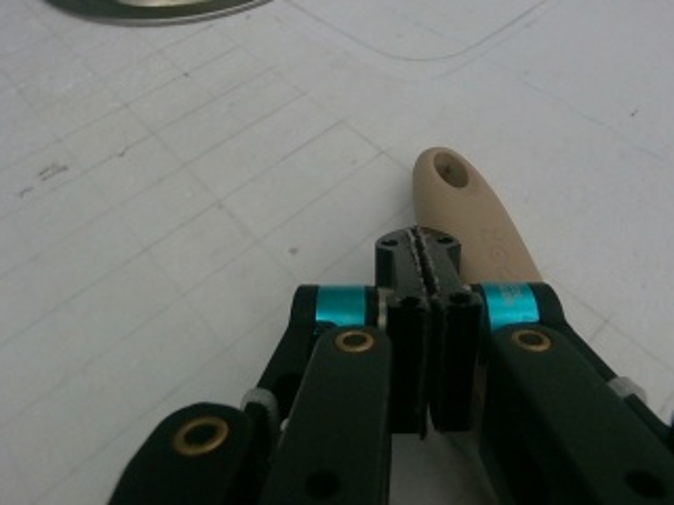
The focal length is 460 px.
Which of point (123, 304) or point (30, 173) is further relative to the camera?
point (30, 173)

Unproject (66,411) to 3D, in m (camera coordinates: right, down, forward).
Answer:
(-0.060, 0.036, 0.106)

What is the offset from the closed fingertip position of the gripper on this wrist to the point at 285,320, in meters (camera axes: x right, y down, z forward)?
(-0.029, 0.011, 0.002)

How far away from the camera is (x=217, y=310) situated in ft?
0.383

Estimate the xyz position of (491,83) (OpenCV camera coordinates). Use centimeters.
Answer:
(5.4, -5.9, 15.6)

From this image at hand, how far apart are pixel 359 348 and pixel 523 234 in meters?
0.078

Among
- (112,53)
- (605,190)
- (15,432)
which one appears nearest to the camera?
(15,432)

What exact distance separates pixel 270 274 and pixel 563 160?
0.094 metres

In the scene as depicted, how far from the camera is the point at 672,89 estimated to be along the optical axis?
14.9 centimetres

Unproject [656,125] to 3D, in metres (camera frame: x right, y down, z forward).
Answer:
(0.103, -0.041, 0.141)

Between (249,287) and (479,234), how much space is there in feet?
0.195

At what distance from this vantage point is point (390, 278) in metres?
0.086

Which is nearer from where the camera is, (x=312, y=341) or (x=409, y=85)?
(x=312, y=341)

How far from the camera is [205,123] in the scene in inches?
6.05

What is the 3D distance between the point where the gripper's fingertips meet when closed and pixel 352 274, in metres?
0.014

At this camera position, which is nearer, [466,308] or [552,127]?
[466,308]

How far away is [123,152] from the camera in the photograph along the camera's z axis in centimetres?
14.9

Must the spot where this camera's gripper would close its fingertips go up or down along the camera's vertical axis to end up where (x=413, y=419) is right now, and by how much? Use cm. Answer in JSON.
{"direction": "down", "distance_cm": 2.1}

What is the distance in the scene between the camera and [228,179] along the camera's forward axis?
140 mm

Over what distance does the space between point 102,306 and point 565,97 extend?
6.10 inches

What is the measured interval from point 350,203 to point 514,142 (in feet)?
0.185

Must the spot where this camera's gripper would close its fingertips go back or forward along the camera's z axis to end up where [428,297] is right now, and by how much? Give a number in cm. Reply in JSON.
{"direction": "back", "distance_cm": 3.8}

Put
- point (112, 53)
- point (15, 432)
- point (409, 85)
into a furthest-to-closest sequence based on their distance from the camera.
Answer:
point (112, 53), point (409, 85), point (15, 432)

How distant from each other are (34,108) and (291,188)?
0.326ft

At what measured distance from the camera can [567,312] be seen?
0.358 feet

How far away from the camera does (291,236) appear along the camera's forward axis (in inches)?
5.00

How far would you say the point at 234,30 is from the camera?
181 mm
